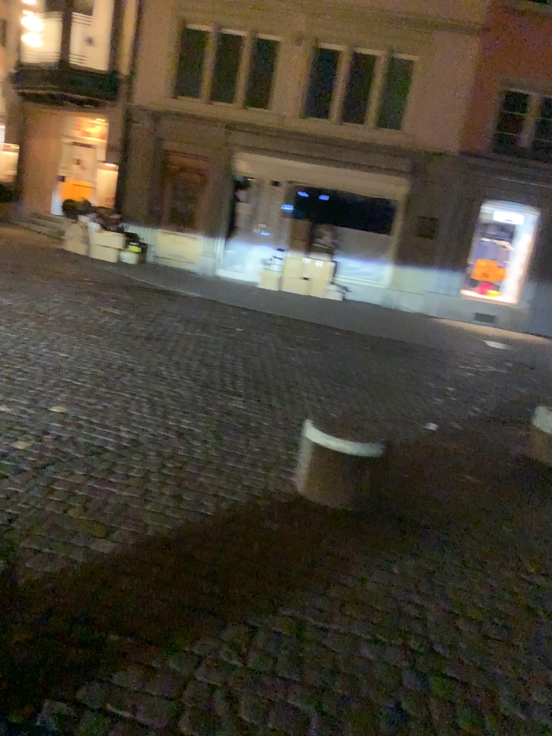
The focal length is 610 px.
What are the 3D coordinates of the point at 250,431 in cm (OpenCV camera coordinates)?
(-17, 50, 424)

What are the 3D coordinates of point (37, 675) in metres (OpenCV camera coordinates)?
(-0.67, 0.90, 1.73)

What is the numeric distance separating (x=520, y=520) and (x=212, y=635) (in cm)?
212

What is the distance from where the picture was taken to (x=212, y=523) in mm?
2857

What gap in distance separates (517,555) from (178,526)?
167 centimetres

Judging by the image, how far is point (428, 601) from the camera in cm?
249

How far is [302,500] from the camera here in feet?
10.7

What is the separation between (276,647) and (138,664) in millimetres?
463

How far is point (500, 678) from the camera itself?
2082 mm

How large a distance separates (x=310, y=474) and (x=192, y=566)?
1000mm

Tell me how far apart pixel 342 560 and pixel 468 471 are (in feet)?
5.94

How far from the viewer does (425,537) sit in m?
3.05

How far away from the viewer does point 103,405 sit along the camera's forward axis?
4188 millimetres

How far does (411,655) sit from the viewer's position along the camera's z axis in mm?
2137

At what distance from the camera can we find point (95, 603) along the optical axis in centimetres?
213

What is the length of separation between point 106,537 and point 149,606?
0.50 m

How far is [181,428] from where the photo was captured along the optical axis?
406cm

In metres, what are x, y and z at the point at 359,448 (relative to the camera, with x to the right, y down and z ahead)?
(0.44, 0.46, 3.17)
